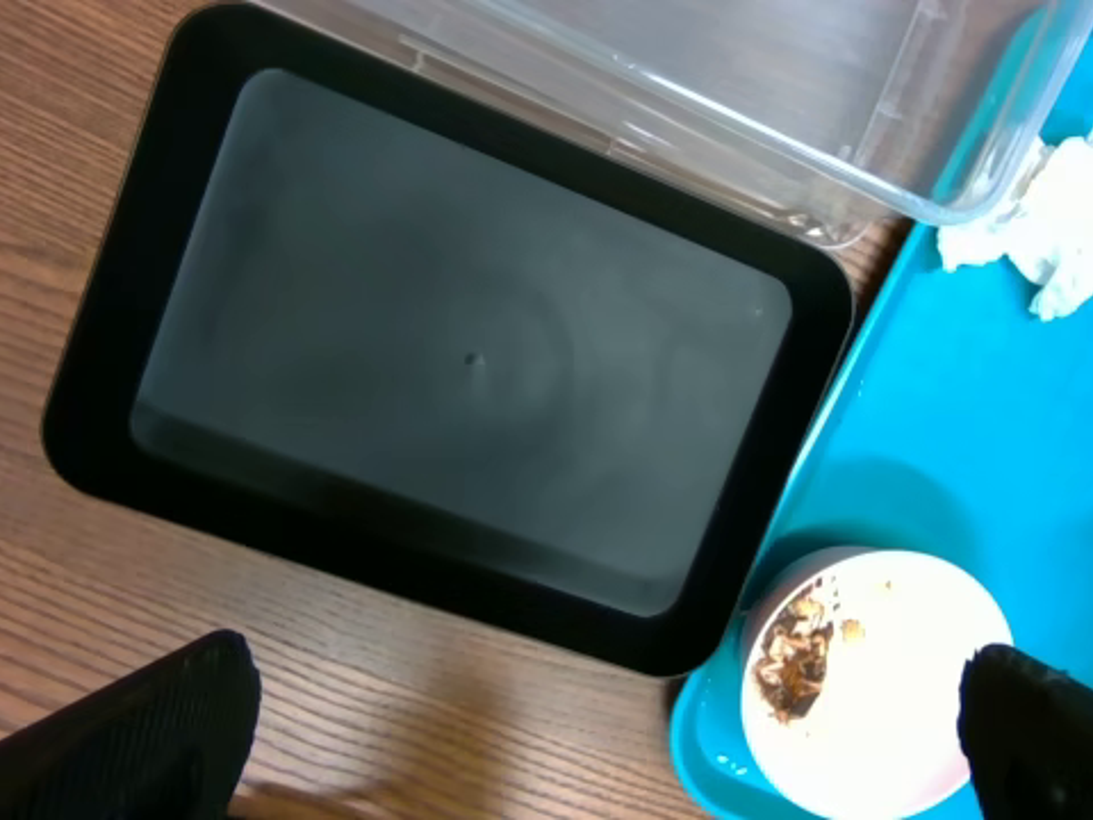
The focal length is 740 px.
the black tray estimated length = 28.0 cm
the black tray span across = 19.9 cm
